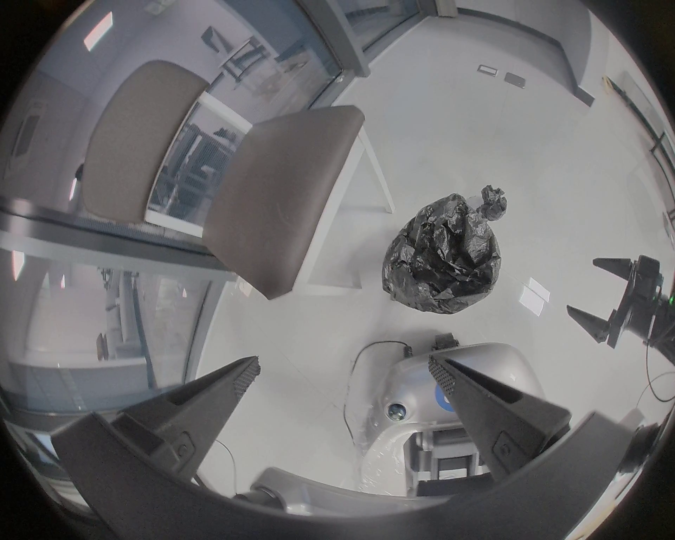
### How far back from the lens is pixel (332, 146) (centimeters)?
roughly 26.2 cm

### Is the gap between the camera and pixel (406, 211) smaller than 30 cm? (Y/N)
N

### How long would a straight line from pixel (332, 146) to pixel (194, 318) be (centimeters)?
roughly 131.6 cm

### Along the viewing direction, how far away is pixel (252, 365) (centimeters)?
roughly 9.0 cm

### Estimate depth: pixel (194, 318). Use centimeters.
roughly 101.0 cm

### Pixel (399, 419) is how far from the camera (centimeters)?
roughly 32.3 cm

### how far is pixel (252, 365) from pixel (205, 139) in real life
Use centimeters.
roughly 98.0 cm

